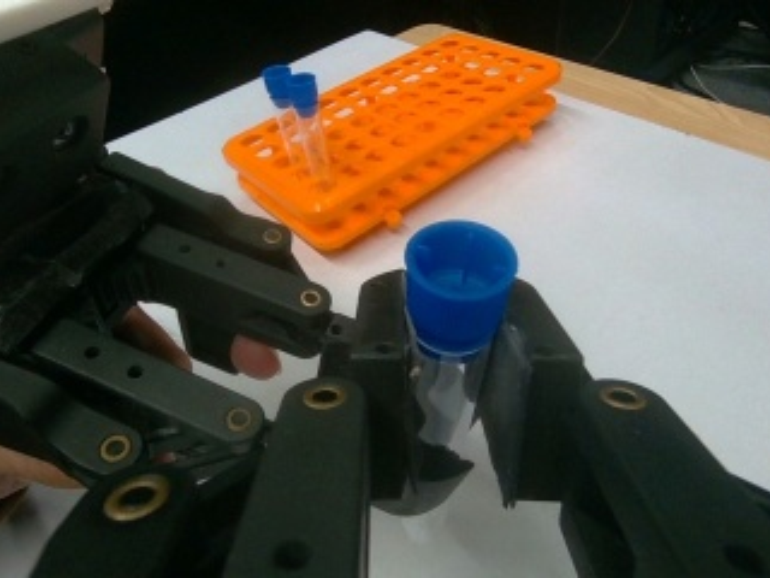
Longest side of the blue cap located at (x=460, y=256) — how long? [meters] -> It measures roughly 0.02 m.
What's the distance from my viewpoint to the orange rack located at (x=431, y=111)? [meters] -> Its depth is about 0.37 m.
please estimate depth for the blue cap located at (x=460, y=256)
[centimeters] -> Looks like 8 cm.
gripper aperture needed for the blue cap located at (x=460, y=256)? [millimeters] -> Around 15 mm, I'd say.
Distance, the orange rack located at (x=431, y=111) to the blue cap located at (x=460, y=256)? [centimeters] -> 31 cm or so.
